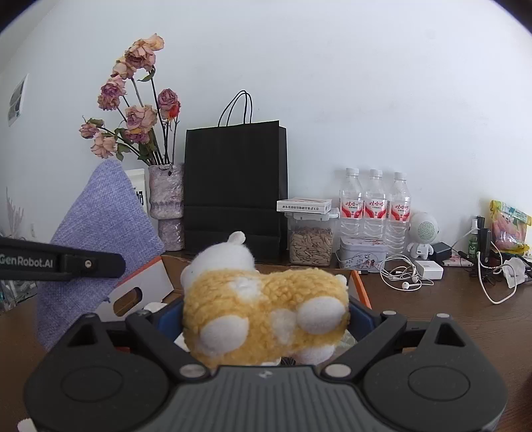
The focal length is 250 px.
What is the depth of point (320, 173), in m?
0.617
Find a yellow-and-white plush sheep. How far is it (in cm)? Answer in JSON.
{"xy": [266, 309], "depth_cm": 10.9}
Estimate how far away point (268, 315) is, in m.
0.108
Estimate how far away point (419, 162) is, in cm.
54.0
